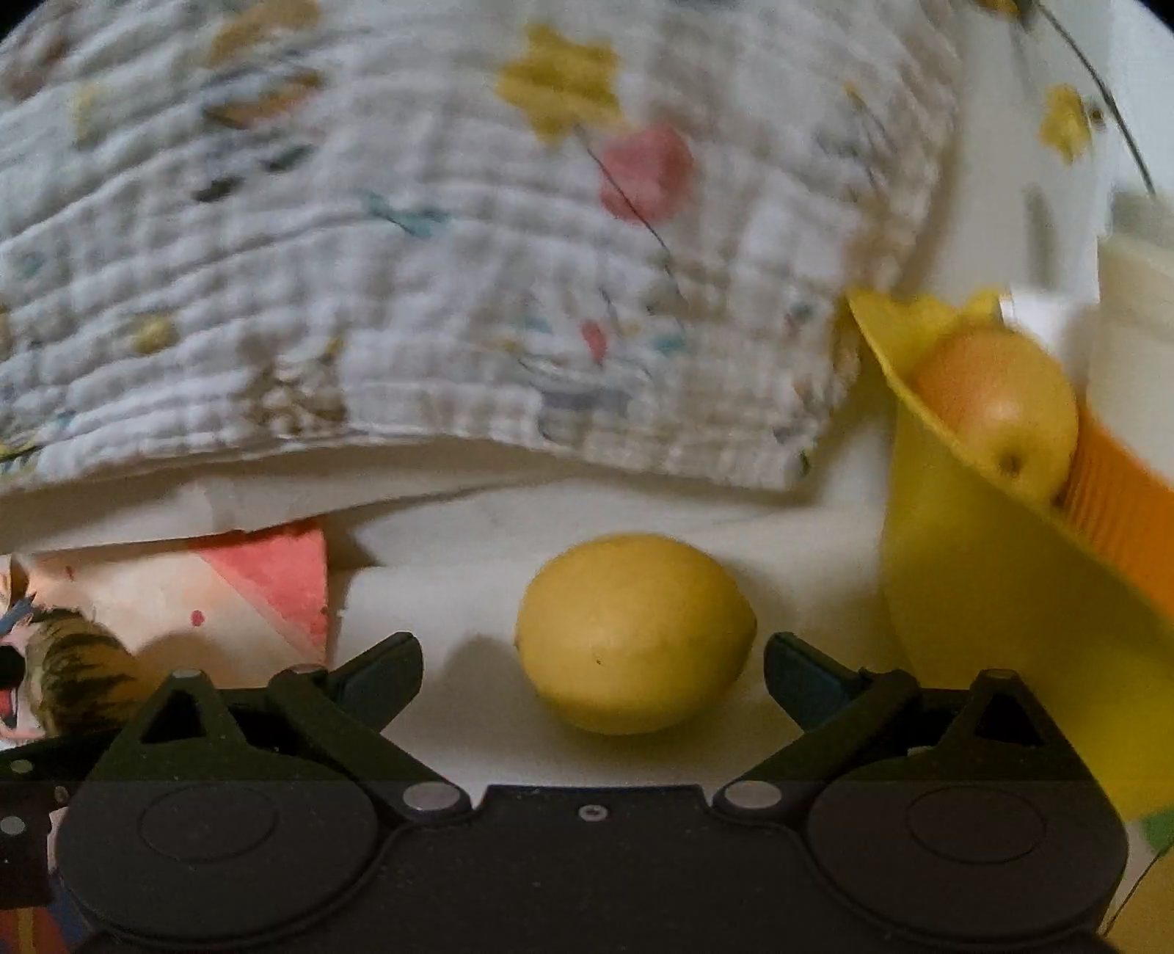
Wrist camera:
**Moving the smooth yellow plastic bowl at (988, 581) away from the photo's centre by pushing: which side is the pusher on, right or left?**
left

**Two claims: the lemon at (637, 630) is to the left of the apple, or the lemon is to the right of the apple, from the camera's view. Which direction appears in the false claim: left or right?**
right

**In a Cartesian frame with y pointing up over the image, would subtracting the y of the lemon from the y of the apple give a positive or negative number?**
positive

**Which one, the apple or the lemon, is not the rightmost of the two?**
the lemon

